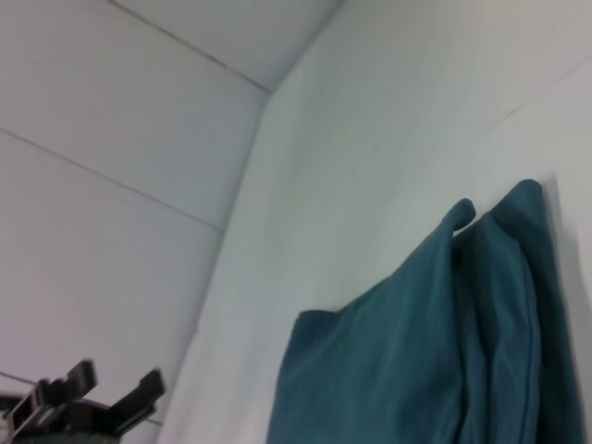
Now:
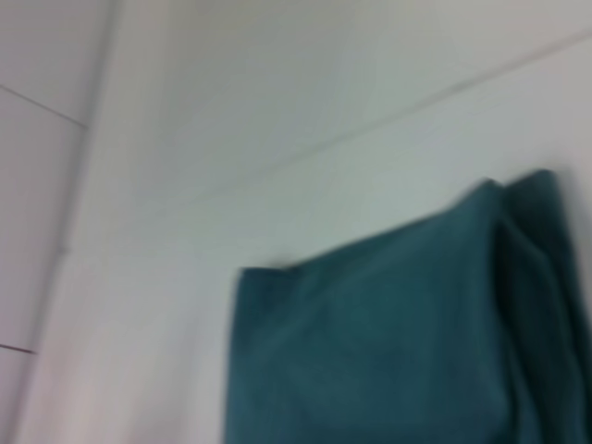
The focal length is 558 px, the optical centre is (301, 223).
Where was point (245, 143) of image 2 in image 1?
[334, 206]
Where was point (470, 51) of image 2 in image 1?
[506, 82]
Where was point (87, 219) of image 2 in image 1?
[215, 302]
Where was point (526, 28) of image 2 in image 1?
[549, 51]
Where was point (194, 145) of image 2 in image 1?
[296, 219]
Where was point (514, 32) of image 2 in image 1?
[540, 57]
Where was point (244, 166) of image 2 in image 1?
[333, 225]
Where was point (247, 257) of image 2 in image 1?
[333, 298]
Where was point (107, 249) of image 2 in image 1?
[228, 322]
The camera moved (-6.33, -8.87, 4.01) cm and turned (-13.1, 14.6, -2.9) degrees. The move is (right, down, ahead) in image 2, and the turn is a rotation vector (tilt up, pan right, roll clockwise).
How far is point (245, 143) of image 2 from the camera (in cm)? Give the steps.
Same point in image 1: (334, 206)
Lens distortion: small
With the camera's turn undone = (334, 206) rotated by (13.1, -14.6, 2.9) degrees = (193, 71)
Parallax in y = 71 - 143 = -72 px
Pixels from centre = 71 - 223 = -152 px
Depth = (focal length * move down - pixels from centre * move ahead) / parallax = (558 * (-8.87) - (-152) * 4.01) / (-72) = (-4949.46 - (-609.52)) / (-72) = -4339.94 / (-72) = 60.3 cm
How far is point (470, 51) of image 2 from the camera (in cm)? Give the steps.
Same point in image 1: (506, 82)
Lens distortion: small
With the camera's turn undone = (506, 82) rotated by (13.1, -14.6, 2.9) degrees = (375, -44)
Parallax in x = 375 - 470 = -95 px
Pixels from centre = 375 - 301 = 74 px
Depth = (focal length * move right - pixels from centre * move ahead) / parallax = (558 * (-6.33) - 74 * 4.01) / (-95) = (-3532.14 - 296.74) / (-95) = -3828.88 / (-95) = 40.3 cm
